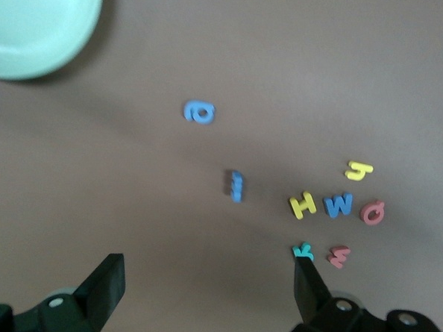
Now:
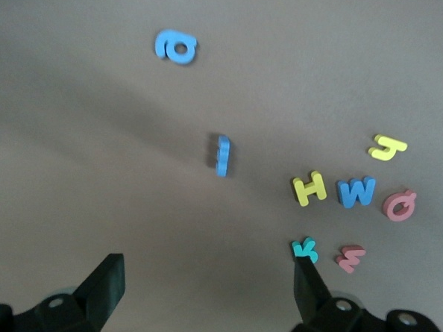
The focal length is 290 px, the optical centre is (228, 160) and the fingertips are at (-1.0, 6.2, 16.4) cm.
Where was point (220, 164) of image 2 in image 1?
[235, 193]
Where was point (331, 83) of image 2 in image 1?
[313, 128]
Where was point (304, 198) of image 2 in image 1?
[299, 212]
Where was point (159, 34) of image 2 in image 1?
[187, 103]
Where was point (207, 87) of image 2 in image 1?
[223, 138]
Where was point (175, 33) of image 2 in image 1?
[198, 102]
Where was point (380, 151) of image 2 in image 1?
[353, 173]
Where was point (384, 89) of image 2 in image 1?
[352, 128]
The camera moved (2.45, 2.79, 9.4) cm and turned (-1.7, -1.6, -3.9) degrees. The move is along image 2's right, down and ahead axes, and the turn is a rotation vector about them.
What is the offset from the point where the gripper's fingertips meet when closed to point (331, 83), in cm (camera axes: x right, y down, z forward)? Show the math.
In image 1: (313, 128)
Lens distortion: small
Without the rotation = (313, 128) rotated by (1.7, 1.6, 3.9) degrees = (324, 125)
Shift in y = 125 − 83 = 42 px
Pixels from centre = 125 − 160 = -35 px
Depth = (focal length × move down − pixels from centre × move ahead) / shift = (290 × 2.79 − (-35) × 9.4) / 42 = (809.1 − (-329)) / 42 = 1138.1 / 42 = 27.1 cm
Right of the camera = (x − centre x) × depth / focal length = (331 − 228) × 27.1 / 290 = 9.6 cm
Down from the camera = (y − centre y) × depth / focal length = (83 − 160) × 27.1 / 290 = -7.2 cm
From the fingertips = (right, down, depth) − fingertips = (9.6, -7.2, 27.1) − (-1.0, 6.2, 16.4) = (10.6, -13.4, 10.7) cm
Between the fingers? no
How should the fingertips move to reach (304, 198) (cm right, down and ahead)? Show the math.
In image 1: (299, 212)
Lens distortion: small, but there's too little parallax to triangulate reliably
Estimated depth ≈ 30.7 cm
Right of the camera = (x − centre x) × depth / focal length = (304 − 228) × 30.7 / 290 = 8.0 cm
Down from the camera = (y − centre y) × depth / focal length = (198 − 160) × 30.7 / 290 = 4.0 cm
From the fingertips = (right, down, depth) − fingertips = (8.0, 4.0, 30.7) − (-1.0, 6.2, 16.4) = (9.0, -2.2, 14.3) cm
Between the fingers? no
